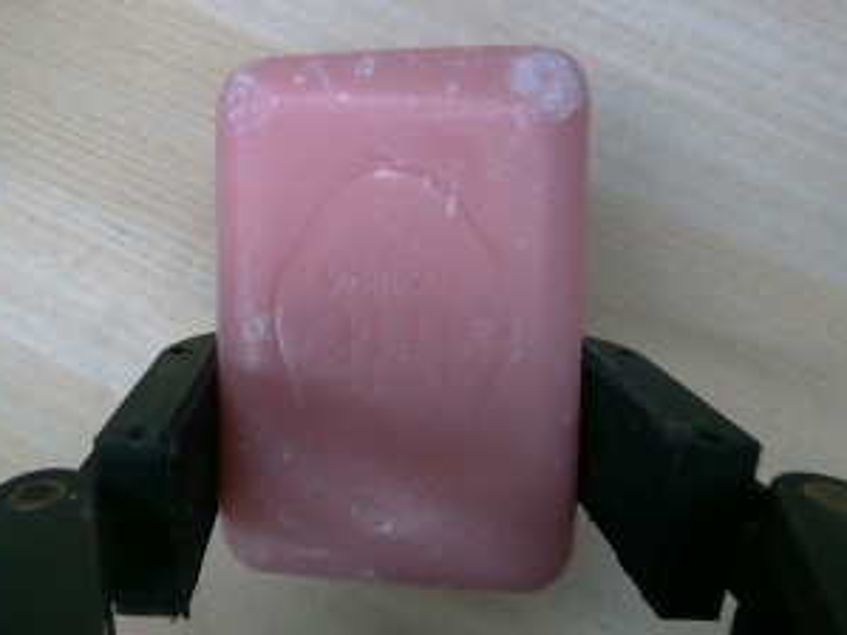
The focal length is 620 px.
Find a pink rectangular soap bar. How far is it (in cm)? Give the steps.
Position in the image: (403, 154)
Edge pixels: (403, 52), (403, 582)
Size in the image = 582 - 52 = 530 px
Physical size ~ 6.7 cm
Distance = focal length * physical size / size in the image = 620 * 6.7 / 530 = 7.8 cm
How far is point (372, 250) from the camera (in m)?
0.076
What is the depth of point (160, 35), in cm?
12.5
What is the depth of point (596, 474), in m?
0.084
